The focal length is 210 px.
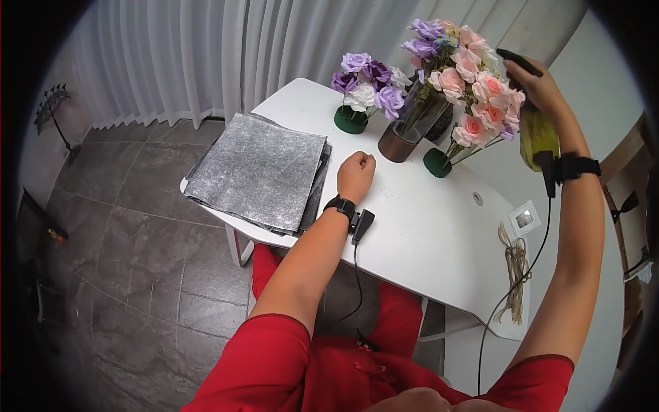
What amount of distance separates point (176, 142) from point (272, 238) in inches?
58.29

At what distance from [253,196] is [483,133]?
0.517 meters

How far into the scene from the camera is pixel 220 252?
3.298ft

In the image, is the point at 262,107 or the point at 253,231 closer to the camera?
the point at 253,231

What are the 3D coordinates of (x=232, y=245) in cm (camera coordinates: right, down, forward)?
(-44.3, 13.3, 78.6)

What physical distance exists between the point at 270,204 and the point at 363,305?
0.965m

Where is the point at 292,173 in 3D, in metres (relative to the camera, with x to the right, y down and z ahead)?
(-0.104, -0.088, 0.453)

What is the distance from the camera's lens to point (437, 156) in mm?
605

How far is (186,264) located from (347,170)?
104.1 centimetres

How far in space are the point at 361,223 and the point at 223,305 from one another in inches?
36.49

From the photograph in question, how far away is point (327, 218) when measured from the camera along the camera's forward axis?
1.244 ft

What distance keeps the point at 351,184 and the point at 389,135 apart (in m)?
0.224

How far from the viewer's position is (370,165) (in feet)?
1.446

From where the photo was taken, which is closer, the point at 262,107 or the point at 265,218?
the point at 265,218

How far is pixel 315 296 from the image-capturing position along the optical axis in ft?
1.012

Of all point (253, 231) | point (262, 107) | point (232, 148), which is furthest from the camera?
point (262, 107)

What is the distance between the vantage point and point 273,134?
49.0 cm

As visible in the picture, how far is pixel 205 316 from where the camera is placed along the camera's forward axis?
83.3cm

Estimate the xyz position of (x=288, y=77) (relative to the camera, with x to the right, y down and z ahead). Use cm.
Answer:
(-31.8, -84.8, 109.8)

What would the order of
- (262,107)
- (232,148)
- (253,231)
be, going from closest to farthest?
1. (253,231)
2. (232,148)
3. (262,107)

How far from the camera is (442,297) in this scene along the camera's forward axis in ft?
1.439

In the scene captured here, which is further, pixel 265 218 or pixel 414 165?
pixel 414 165

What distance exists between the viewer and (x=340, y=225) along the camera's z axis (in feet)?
1.251
